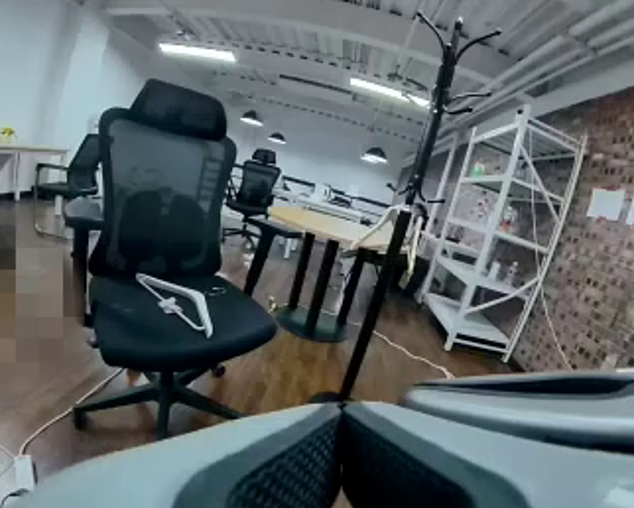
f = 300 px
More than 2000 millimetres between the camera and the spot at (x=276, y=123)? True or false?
true
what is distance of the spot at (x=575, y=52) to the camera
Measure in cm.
149.8 centimetres
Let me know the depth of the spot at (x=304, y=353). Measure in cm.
169.1 centimetres
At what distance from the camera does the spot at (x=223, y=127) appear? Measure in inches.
41.6 inches
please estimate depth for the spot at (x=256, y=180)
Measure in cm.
379.9 centimetres
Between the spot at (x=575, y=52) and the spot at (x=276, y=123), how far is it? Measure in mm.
4789 millimetres
